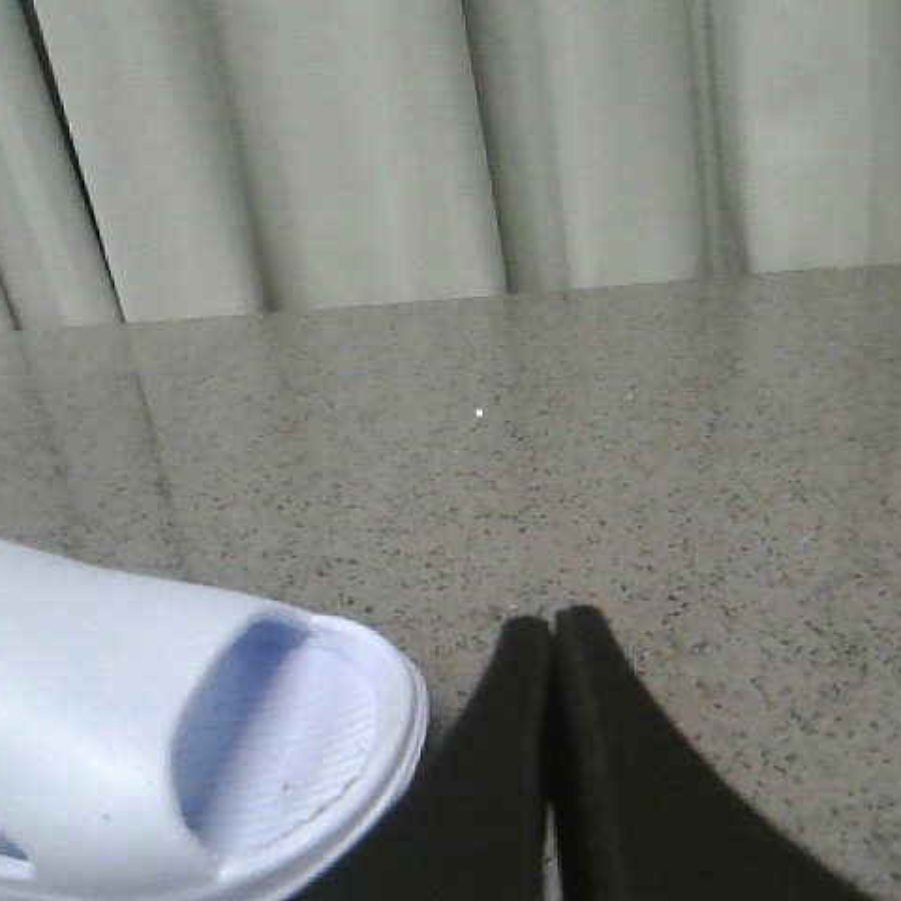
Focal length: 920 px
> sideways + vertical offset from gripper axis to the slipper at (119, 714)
Left: 3.7 in / down: 2.2 in.
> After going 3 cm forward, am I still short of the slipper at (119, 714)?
Yes.
